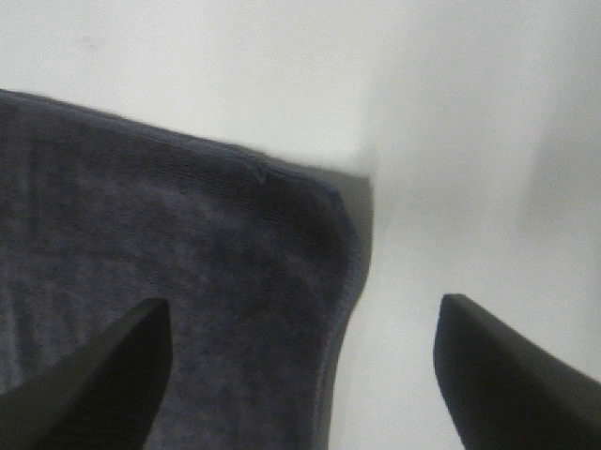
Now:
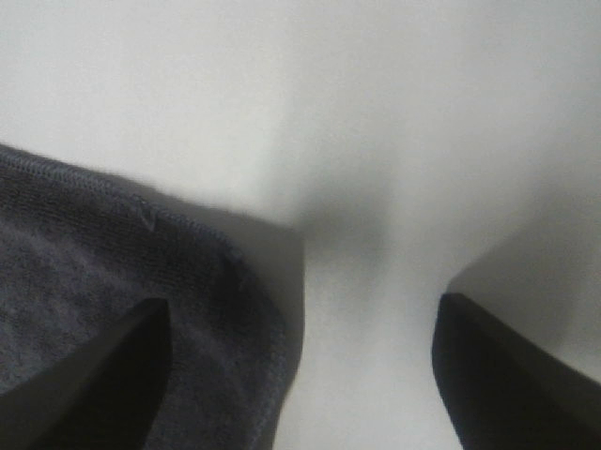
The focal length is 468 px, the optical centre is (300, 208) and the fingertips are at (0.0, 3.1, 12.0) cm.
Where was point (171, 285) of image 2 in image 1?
[275, 221]
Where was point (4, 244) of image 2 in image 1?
[139, 200]
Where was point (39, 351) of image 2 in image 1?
[156, 284]
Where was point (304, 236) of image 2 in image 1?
[375, 183]
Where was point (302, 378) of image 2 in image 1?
[368, 290]
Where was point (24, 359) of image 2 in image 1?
[141, 293]
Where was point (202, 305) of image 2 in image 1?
[298, 235]
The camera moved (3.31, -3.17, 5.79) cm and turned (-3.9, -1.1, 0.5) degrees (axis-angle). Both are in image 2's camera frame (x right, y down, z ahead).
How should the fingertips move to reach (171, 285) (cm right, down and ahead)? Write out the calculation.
In image 1: (275, 221)
Lens distortion: small
Corrected for the turn = (275, 221) rotated by (3.9, 1.1, -0.5) degrees = (284, 189)
Parallax in x = 284 - 171 = 113 px
Pixels from centre = 284 - 300 = -16 px
Depth = (focal length * move right - pixels from centre * move ahead) / parallax = (468 * 3.31 - (-16) * 5.79) / 113 = (1549.08 - (-92.64)) / 113 = 1641.72 / 113 = 14.5 cm
Right of the camera = (x - centre x) * depth / focal length = (171 - 300) * 14.5 / 468 = -4.0 cm
Down from the camera = (y - centre y) * depth / focal length = (285 - 208) * 14.5 / 468 = 2.4 cm
Offset = (right, down, depth) - fingertips = (-4.0, 2.4, 14.5) - (0.0, 3.1, 12.0) = (-4.0, -0.7, 2.5) cm
Is that point where the fingertips would close? no
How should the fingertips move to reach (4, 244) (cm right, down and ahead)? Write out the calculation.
In image 1: (139, 200)
Lens distortion: small
Corrected for the turn = (139, 200) rotated by (3.9, 1.1, -0.5) degrees = (148, 170)
Parallax in x = 148 - 4 = 144 px
Pixels from centre = 148 - 300 = -152 px
Depth = (focal length * move right - pixels from centre * move ahead) / parallax = (468 * 3.31 - (-152) * 5.79) / 144 = (1549.08 - (-880.08)) / 144 = 2429.16 / 144 = 16.9 cm
Right of the camera = (x - centre x) * depth / focal length = (4 - 300) * 16.9 / 468 = -10.7 cm
Down from the camera = (y - centre y) * depth / focal length = (244 - 208) * 16.9 / 468 = 1.3 cm
Offset = (right, down, depth) - fingertips = (-10.7, 1.3, 16.9) - (0.0, 3.1, 12.0) = (-10.7, -1.8, 4.9) cm
Is that point where the fingertips would close? no
